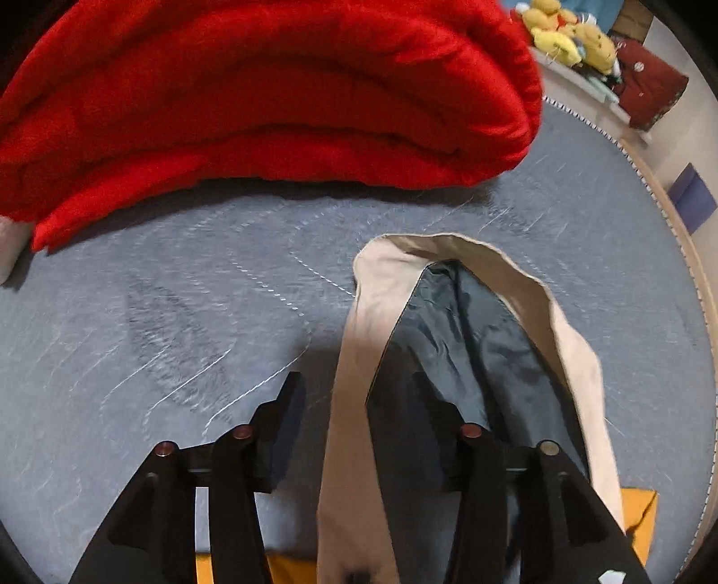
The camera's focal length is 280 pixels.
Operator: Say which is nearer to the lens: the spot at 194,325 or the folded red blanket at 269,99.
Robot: The folded red blanket at 269,99.
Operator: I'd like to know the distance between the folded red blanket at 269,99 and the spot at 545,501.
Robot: 238 millimeters.
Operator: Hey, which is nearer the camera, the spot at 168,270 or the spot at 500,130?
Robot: The spot at 500,130.
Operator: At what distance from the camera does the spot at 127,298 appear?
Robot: 185 millimeters.
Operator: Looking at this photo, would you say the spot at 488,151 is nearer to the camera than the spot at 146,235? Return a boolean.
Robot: True
